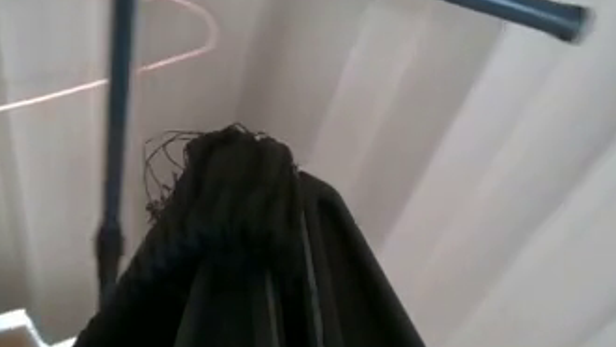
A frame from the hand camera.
Given the surface at x=42, y=306 and the surface at x=432, y=53, return the one farther from the camera.

It would be the surface at x=42, y=306.

If I'm looking through this camera, how far away is the surface at x=531, y=81?

Maybe 71.8 cm.

Work out how far the surface at x=450, y=71 is from the surface at x=38, y=338.

Roughly 113.8 cm.

How far off is the surface at x=38, y=338 from whoever took this picture?

I'd say 135.3 cm.

Tell me if the surface at x=322, y=118 is beyond 100 cm from the camera.

No.

